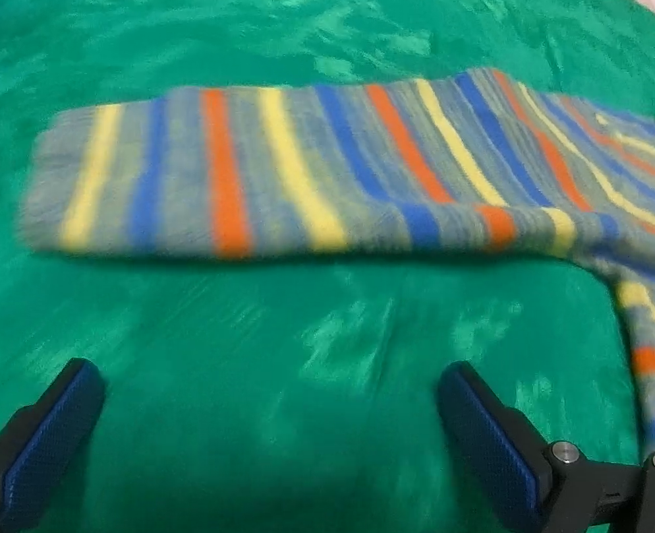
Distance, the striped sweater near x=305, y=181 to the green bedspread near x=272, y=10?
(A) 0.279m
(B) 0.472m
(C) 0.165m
C
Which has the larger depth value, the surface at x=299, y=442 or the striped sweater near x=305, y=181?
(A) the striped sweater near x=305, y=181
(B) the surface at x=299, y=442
A
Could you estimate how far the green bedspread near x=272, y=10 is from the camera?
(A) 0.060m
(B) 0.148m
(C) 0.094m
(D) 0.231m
D
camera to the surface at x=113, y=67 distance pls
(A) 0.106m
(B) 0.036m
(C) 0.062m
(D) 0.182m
D
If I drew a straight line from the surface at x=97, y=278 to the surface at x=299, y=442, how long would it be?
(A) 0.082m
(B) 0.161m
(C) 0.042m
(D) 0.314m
A
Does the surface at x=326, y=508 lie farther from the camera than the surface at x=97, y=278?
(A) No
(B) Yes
A
